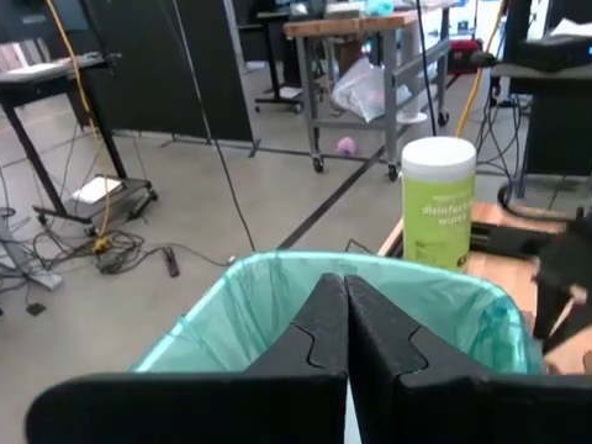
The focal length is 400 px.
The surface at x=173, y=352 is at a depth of 0.229 meters.
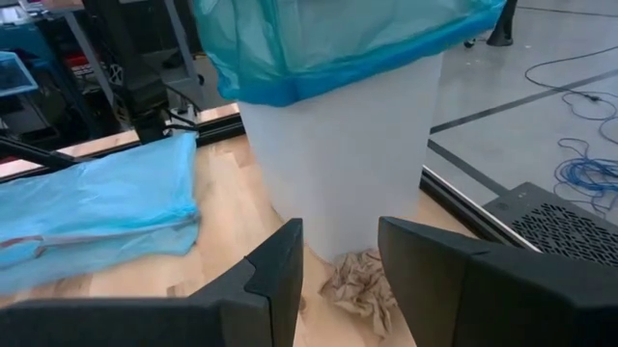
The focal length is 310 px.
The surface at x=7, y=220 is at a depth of 0.478 meters.
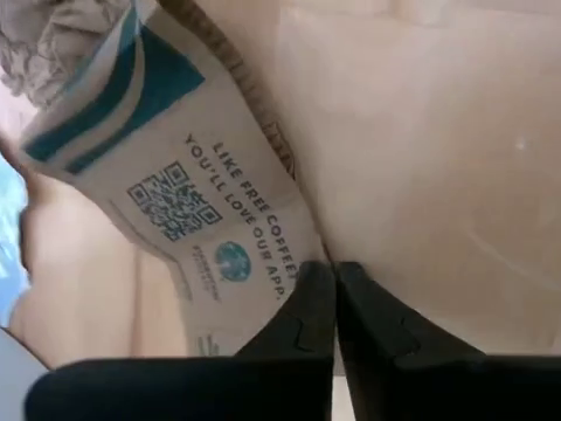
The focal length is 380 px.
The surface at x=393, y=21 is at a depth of 0.087 meters.
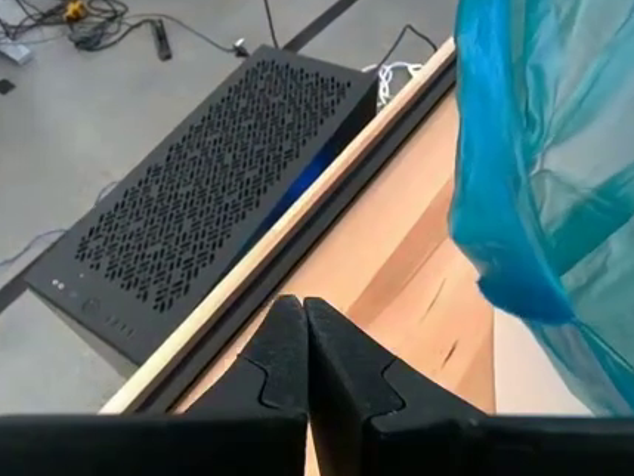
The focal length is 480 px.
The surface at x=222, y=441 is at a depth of 0.034 meters.
